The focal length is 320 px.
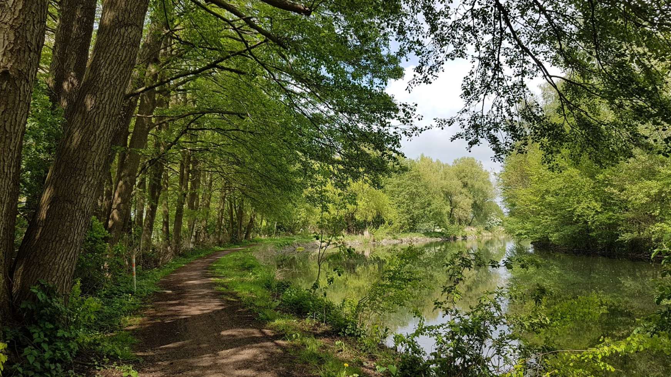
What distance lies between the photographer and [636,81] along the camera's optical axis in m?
4.57

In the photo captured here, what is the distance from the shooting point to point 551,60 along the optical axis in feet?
18.7

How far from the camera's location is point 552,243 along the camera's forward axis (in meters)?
29.2

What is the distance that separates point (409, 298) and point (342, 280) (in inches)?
291

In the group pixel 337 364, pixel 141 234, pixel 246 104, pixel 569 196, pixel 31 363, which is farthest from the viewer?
pixel 569 196

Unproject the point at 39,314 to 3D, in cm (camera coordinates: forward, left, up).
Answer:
(358, 326, -139)

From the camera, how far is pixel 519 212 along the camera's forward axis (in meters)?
33.6

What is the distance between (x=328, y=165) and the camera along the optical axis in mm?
8125

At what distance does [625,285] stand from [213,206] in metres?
33.9

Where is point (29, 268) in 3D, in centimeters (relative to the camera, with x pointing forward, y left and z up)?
(357, 337, -88)

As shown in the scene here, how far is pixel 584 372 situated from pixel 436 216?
47393mm

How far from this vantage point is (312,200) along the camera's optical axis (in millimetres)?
9195

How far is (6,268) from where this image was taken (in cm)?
346

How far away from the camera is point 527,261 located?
4.98 metres

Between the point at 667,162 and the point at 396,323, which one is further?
the point at 667,162

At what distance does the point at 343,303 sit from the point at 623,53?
674cm

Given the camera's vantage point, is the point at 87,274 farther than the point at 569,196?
No

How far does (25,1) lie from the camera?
319cm

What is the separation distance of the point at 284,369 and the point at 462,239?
52.1m

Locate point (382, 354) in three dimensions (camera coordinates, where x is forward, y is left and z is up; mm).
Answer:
(5738, -836, -2941)

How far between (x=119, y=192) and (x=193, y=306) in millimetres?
4521

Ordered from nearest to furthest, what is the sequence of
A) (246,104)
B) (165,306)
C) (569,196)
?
(165,306)
(246,104)
(569,196)

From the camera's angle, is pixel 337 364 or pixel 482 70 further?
pixel 482 70
